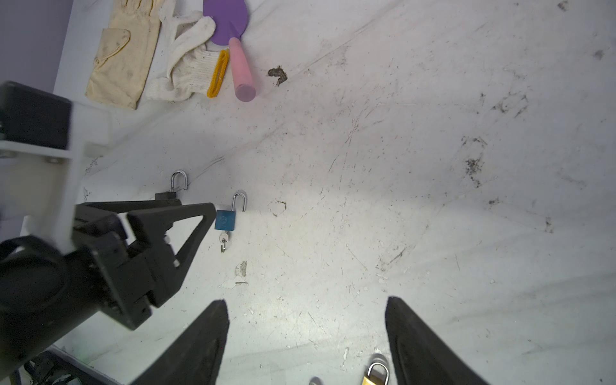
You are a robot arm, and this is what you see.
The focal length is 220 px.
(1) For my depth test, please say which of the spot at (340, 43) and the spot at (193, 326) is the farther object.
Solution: the spot at (340, 43)
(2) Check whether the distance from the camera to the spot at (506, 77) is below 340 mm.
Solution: yes
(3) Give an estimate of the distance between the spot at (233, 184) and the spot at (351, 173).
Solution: 159 mm
